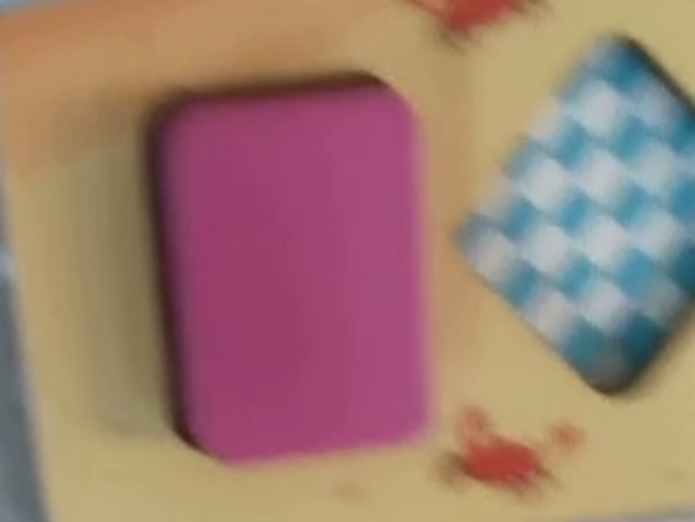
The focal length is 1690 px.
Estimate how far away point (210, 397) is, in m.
0.157
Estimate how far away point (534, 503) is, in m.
0.171
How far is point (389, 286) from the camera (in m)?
0.155
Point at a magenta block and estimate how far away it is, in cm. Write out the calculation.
Location: (288, 194)
Opposite edges: (280, 89), (316, 453)
Size in the image = sqrt((316 - 280)^2 + (453 - 89)^2) = 366 px
True size ≈ 3.4 cm
Distance = focal length * true size / size in the image = 1690 * 3.4 / 366 = 15.7 cm
